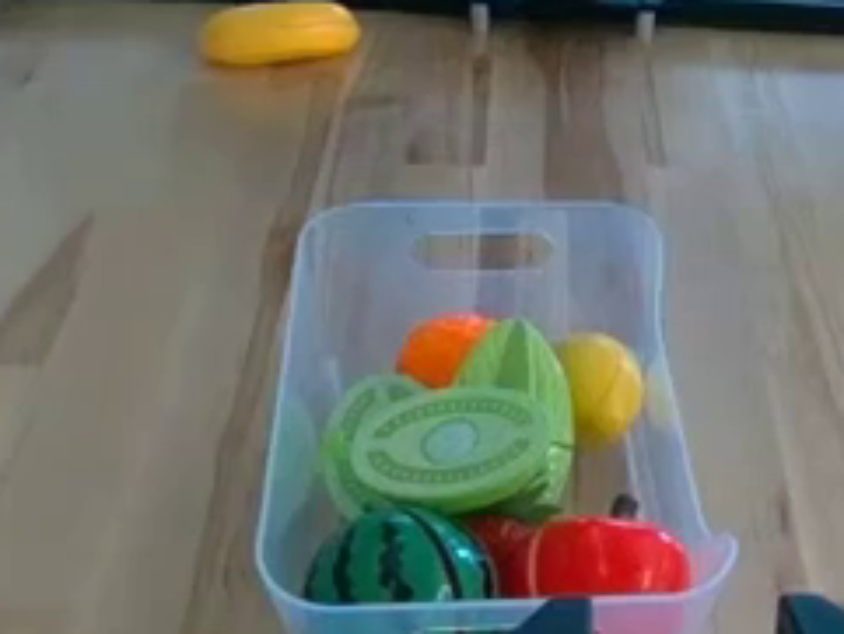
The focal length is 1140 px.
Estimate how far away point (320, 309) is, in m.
0.45
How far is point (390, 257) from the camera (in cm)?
45.0
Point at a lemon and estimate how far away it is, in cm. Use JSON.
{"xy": [600, 387], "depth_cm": 39.9}
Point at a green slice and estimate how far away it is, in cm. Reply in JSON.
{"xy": [443, 446], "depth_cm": 37.9}
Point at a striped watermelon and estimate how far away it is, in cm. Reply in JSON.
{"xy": [397, 558], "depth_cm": 34.7}
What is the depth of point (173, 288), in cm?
50.3
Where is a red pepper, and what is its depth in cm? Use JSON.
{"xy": [590, 558], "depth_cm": 35.0}
